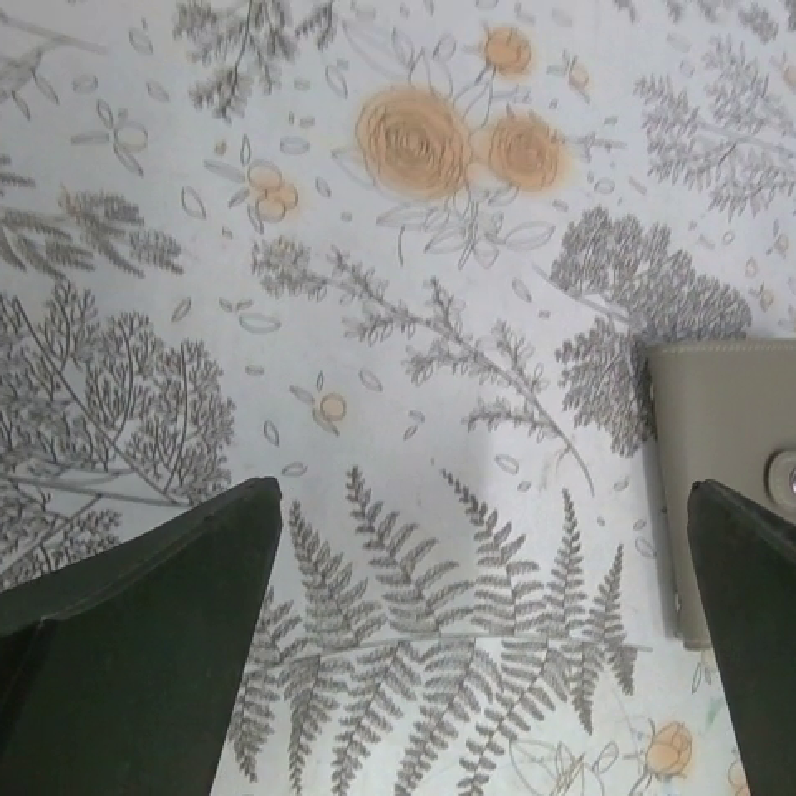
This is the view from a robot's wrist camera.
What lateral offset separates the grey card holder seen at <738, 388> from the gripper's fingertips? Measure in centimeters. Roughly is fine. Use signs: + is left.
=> -9
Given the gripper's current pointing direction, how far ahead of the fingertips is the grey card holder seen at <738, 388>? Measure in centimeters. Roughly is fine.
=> 9
